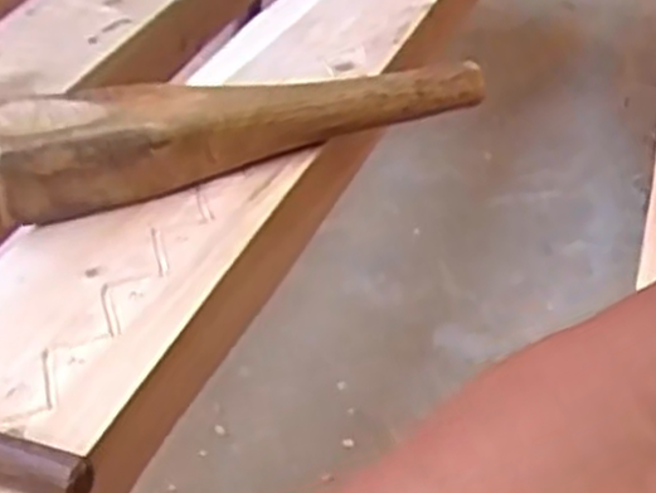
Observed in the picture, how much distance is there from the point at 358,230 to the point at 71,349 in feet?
3.710

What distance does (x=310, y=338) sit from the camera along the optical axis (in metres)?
1.280

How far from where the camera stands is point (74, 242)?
1.471 feet

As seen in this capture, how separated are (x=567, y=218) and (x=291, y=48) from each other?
1.052m

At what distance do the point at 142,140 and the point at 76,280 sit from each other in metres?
0.077

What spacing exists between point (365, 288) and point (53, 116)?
942 mm

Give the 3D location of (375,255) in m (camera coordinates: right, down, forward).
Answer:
(0.079, 0.015, 1.529)

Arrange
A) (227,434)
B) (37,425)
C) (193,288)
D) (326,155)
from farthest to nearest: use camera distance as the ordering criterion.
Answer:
(227,434) → (326,155) → (193,288) → (37,425)

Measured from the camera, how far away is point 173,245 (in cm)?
44.7

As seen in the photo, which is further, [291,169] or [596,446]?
[291,169]

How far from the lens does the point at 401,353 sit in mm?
1264

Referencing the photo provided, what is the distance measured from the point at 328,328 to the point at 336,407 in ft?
0.366

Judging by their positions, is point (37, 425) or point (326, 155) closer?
point (37, 425)

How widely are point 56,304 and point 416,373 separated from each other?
90.1cm

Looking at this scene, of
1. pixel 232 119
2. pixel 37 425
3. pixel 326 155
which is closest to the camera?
pixel 37 425

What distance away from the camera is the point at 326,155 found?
530 mm

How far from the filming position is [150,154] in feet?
1.500

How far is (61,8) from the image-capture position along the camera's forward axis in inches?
27.52

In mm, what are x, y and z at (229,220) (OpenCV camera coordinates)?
(-49, -13, 462)

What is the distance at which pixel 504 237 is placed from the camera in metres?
1.491

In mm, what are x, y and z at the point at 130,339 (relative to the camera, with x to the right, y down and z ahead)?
(-85, 40, 393)

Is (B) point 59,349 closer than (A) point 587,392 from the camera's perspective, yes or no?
No

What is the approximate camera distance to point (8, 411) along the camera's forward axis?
14.15 inches
